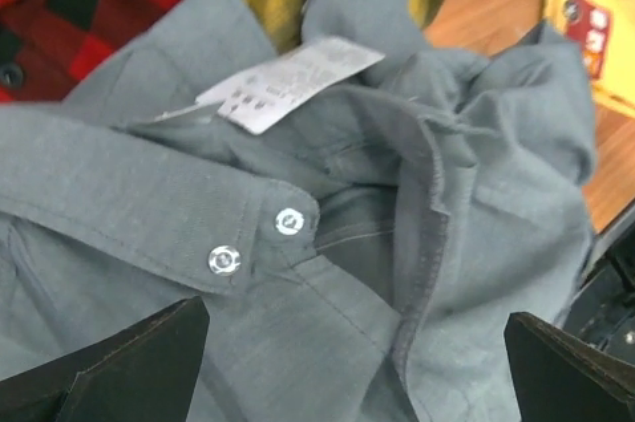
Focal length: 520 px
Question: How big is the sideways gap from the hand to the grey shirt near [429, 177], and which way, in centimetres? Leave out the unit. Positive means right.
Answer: +2.7

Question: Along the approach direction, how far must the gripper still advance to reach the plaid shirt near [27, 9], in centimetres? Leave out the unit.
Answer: 19.2

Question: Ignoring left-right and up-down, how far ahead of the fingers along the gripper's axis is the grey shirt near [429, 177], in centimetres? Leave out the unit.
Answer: 7.1

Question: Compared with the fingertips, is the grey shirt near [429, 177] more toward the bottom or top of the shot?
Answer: top

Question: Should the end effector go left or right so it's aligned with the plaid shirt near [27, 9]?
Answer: left

